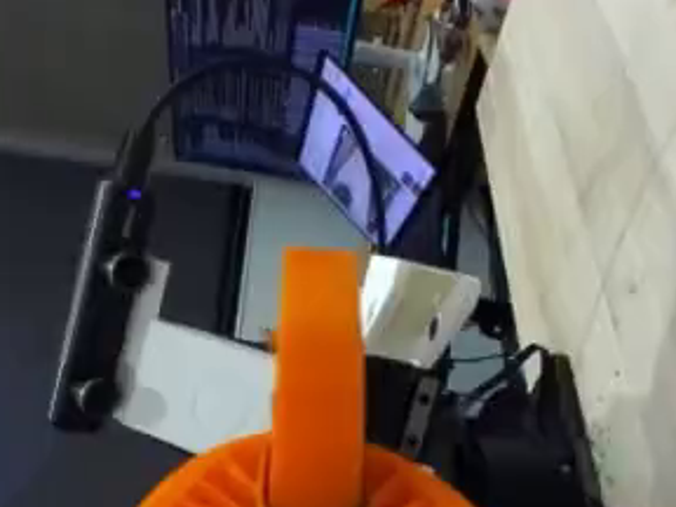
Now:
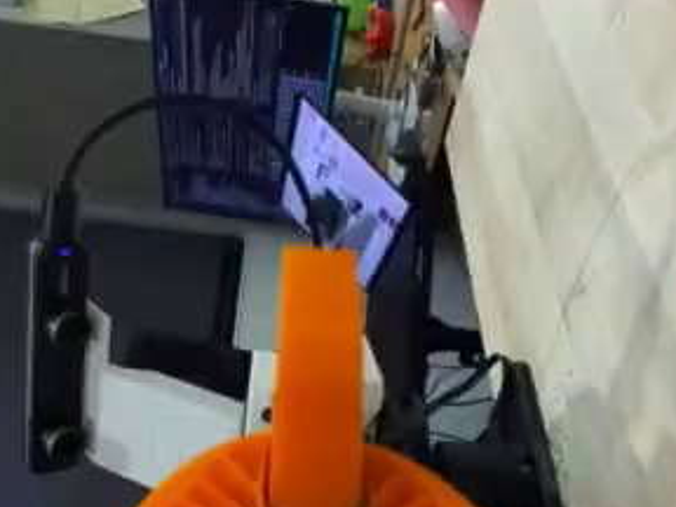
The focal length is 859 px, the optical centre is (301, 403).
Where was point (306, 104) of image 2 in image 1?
[329, 62]
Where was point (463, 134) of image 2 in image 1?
[497, 105]
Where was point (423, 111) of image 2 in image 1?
[445, 65]
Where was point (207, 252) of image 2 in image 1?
[214, 204]
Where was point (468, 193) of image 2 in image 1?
[502, 166]
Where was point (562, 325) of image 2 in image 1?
[608, 319]
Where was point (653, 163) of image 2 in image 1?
out of view
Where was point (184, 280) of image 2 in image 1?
[191, 229]
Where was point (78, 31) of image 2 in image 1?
out of view
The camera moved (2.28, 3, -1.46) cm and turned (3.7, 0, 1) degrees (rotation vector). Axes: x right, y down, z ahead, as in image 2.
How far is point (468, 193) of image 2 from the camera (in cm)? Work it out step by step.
Match in image 1: (502, 166)
Lens distortion: small
With the camera's turn undone = (502, 166) rotated by (-3.7, 0, -1) degrees = (495, 221)
Shift in y = 221 − 193 = 28 px
Pixels from centre = 221 − 403 = -182 px
Depth = (focal length × move down − pixels from centre × move ahead) / shift = (859 × 3 − (-182) × (-1.46)) / 28 = (2577 − 265.72) / 28 = 2311.28 / 28 = 82.5 cm
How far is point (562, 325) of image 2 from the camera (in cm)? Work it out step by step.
Match in image 1: (608, 319)
Lens distortion: small
With the camera's turn undone = (608, 319) rotated by (-3.7, 0, -1) degrees = (606, 369)
Shift in x = 606 − 562 = 44 px
Pixels from centre = 606 − 301 = 305 px
Depth = (focal length × move right − pixels from centre × move ahead) / shift = (859 × 2.28 − 305 × (-1.46)) / 44 = (1958.52 − (-445.3)) / 44 = 2403.82 / 44 = 54.6 cm
